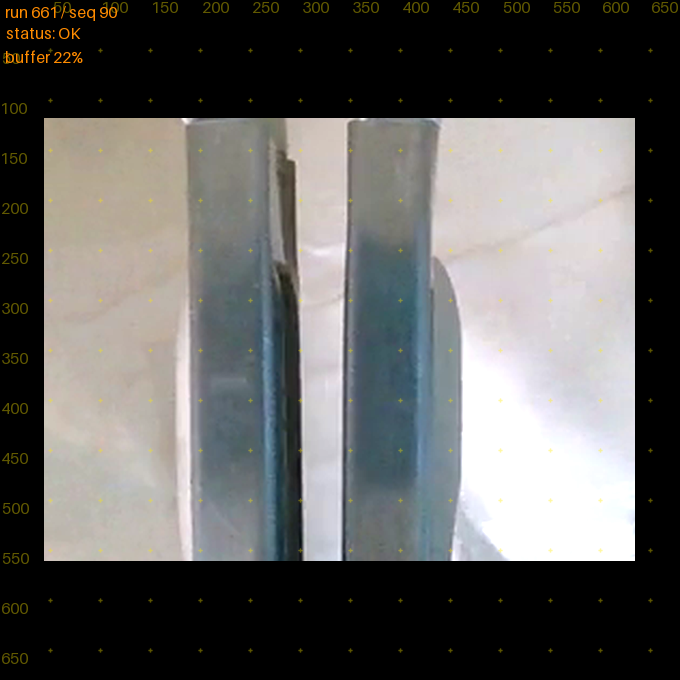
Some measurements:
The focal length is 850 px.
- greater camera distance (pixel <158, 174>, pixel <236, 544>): pixel <158, 174>
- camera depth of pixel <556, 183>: 0.183 m
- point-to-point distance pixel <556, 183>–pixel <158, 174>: 0.096 m
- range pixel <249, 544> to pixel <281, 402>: 0.013 m
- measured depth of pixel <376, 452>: 0.072 m
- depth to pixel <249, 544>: 0.072 m
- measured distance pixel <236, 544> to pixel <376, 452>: 0.015 m
